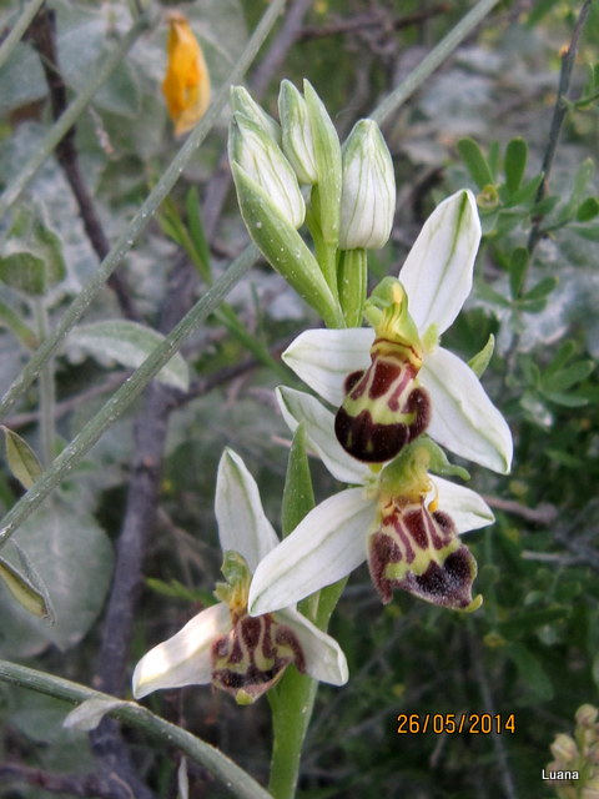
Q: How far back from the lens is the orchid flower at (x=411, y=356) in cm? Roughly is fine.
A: 13 centimeters
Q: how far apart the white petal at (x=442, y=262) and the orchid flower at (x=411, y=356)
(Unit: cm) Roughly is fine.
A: 1 centimeter
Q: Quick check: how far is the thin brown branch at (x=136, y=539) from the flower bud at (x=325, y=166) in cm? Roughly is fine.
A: 7 centimeters
